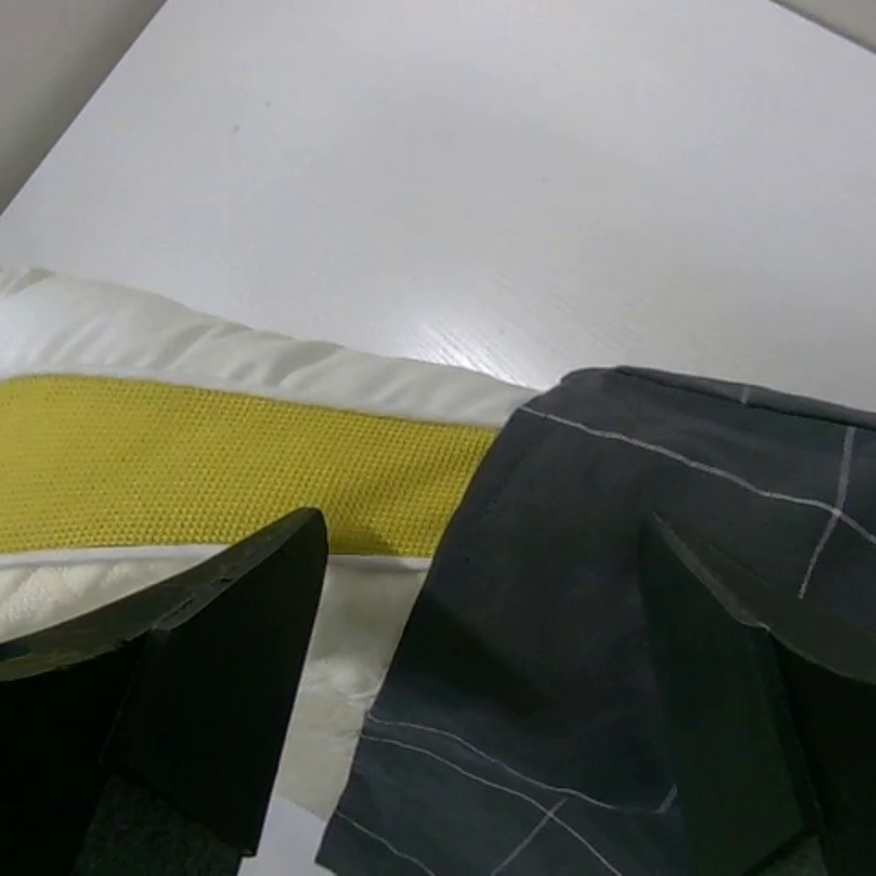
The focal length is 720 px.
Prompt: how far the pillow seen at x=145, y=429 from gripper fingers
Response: 90 mm

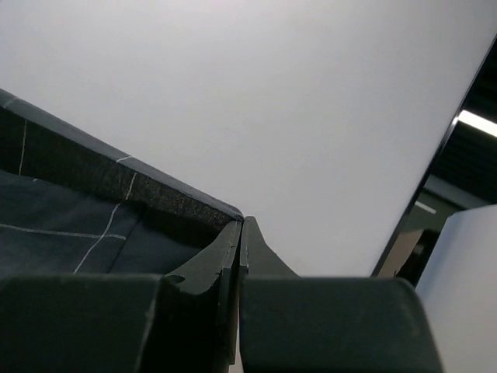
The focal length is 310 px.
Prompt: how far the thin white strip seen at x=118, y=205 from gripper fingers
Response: 96 mm

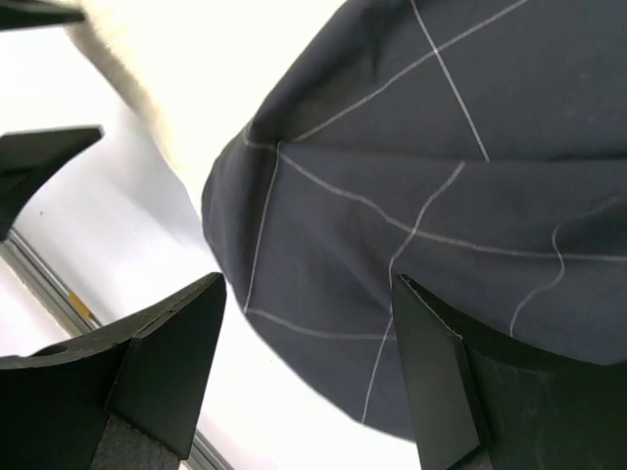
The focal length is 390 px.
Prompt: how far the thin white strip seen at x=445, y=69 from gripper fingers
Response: 113 mm

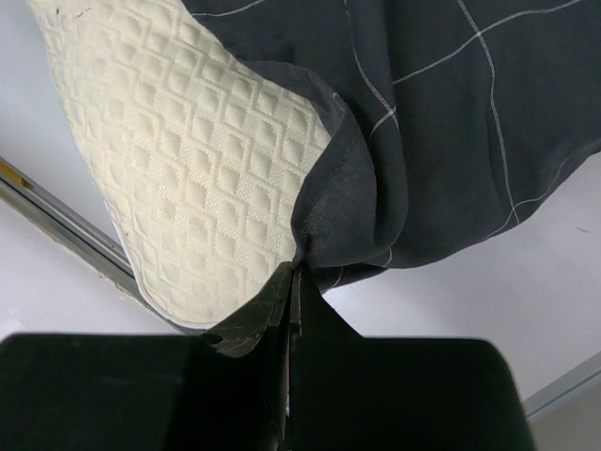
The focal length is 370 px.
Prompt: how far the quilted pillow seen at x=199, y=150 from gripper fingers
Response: 76 mm

